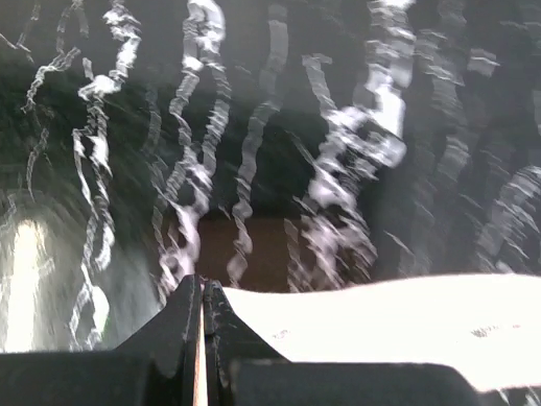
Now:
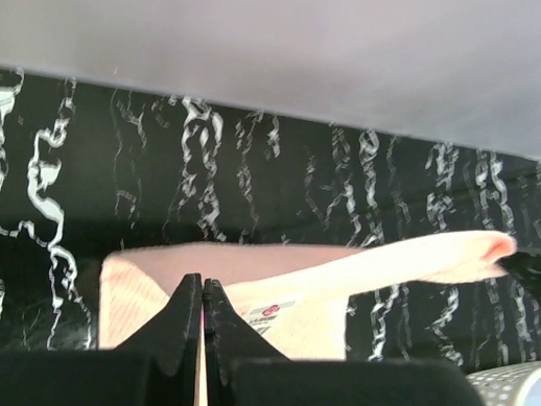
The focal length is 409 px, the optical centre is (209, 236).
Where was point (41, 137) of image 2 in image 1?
out of view
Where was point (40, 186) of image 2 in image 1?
out of view
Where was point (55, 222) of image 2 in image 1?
out of view
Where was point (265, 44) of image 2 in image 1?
out of view
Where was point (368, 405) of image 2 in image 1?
on the gripper
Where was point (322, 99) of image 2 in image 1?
out of view
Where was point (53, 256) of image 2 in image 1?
[192, 4]
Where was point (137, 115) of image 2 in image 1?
out of view
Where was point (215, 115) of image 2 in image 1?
out of view
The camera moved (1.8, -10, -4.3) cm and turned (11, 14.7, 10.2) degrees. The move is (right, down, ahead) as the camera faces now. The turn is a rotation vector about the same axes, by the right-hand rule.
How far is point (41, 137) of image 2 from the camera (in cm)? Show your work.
In image 1: out of view, so can't triangulate
Depth by eye ≈ 30.8 cm
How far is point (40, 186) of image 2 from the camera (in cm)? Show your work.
In image 1: out of view, so can't triangulate
Depth by eye ≈ 30.4 cm
